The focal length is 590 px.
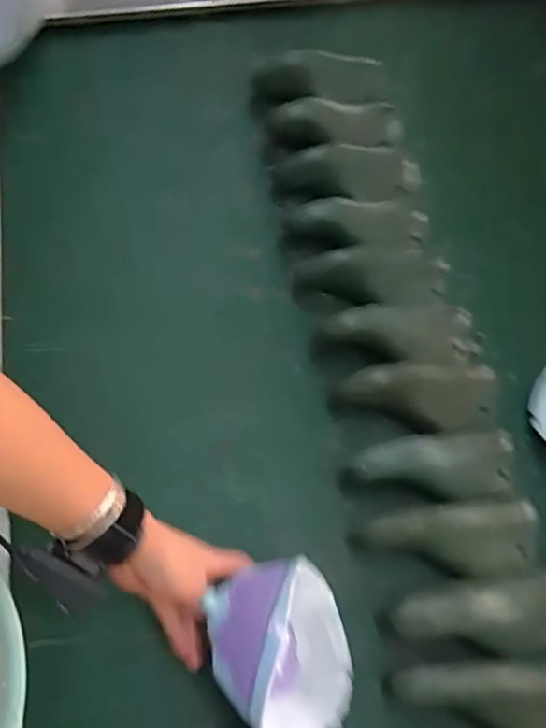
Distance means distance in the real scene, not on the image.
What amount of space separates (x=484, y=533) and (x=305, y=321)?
0.273m

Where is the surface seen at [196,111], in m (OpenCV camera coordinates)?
(-0.116, -0.315, 0.789)

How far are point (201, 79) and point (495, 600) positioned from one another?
0.692 meters

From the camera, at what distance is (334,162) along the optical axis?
28.67 inches

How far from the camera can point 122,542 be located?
399mm

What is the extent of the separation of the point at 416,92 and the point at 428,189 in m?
0.150

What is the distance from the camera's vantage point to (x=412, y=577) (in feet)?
1.962

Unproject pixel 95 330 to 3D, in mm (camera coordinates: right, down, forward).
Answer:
(-205, -32, 627)

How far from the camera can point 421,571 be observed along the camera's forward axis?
0.599 metres

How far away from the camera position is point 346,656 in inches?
20.83

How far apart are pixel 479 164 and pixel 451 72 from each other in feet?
0.476

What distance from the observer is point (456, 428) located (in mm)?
635

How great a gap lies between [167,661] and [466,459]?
34.5cm

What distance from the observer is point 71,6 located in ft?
2.613

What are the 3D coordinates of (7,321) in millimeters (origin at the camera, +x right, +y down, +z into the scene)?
(-308, -45, 624)

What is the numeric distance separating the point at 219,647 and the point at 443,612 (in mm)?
201

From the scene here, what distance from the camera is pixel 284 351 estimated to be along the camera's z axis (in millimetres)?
682

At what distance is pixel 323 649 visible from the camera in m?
0.530
